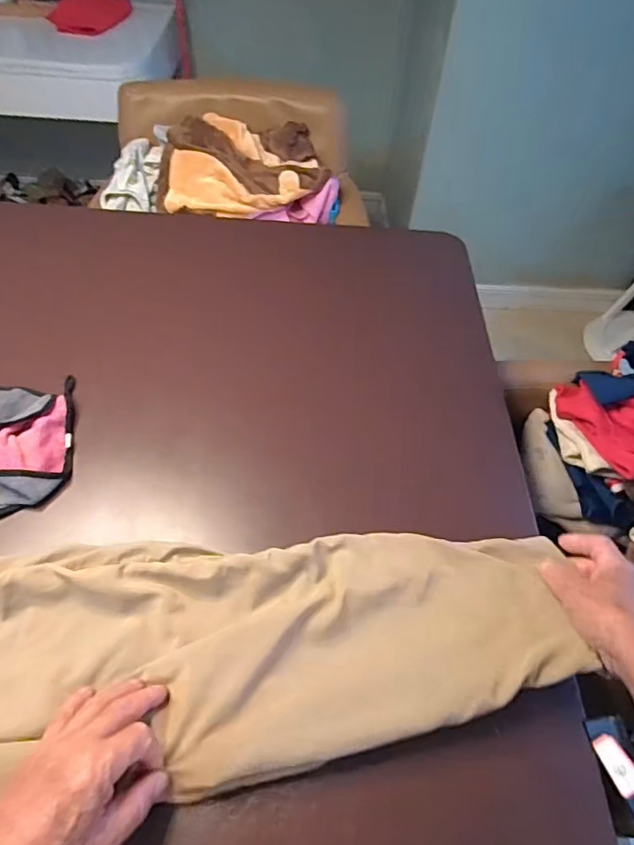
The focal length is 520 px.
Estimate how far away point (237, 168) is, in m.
1.19
